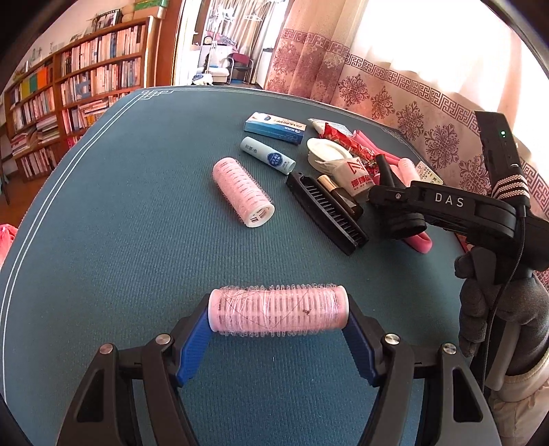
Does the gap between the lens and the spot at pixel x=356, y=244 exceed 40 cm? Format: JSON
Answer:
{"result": false}
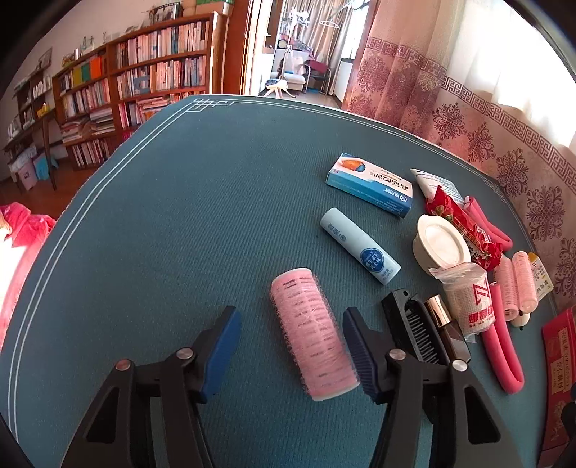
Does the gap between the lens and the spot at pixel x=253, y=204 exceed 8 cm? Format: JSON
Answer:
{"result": true}
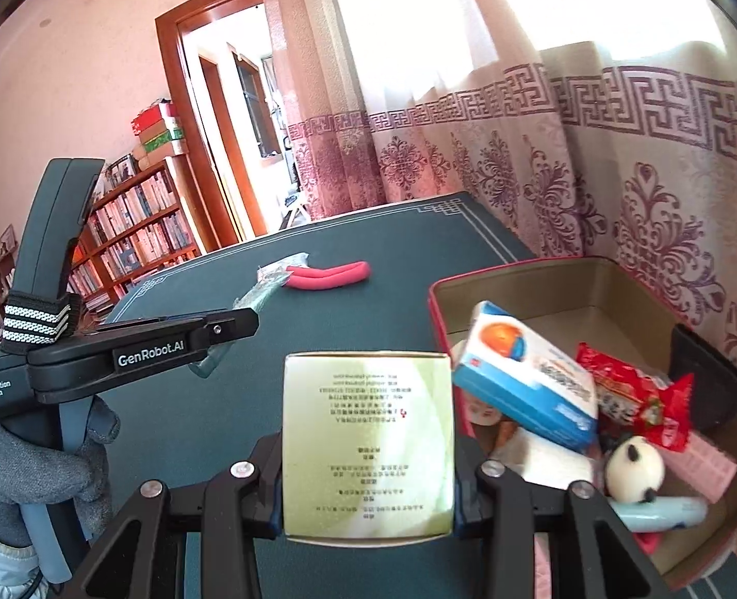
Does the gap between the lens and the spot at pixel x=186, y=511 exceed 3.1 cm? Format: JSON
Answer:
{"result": true}
